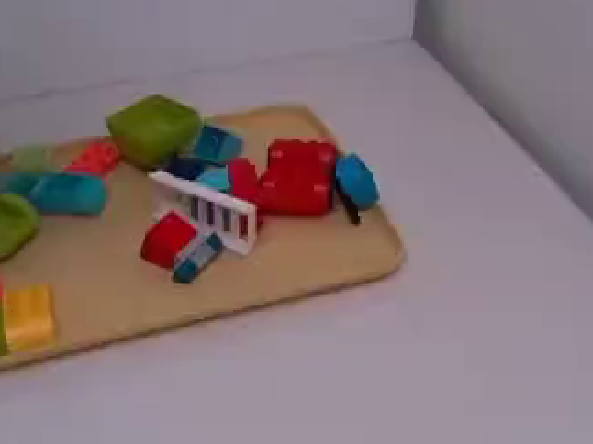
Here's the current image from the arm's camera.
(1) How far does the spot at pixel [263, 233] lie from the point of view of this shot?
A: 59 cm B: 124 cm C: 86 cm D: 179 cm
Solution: A
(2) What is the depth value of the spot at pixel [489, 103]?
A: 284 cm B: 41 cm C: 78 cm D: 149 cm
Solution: C
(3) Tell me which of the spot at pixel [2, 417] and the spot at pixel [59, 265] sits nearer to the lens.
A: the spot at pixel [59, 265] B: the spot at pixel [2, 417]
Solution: B
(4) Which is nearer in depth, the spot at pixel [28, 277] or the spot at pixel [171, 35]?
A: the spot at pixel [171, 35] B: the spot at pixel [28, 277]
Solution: B
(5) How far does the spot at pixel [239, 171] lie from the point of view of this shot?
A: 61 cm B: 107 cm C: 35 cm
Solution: A
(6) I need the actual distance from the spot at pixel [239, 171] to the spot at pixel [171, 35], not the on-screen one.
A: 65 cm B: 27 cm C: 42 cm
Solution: B
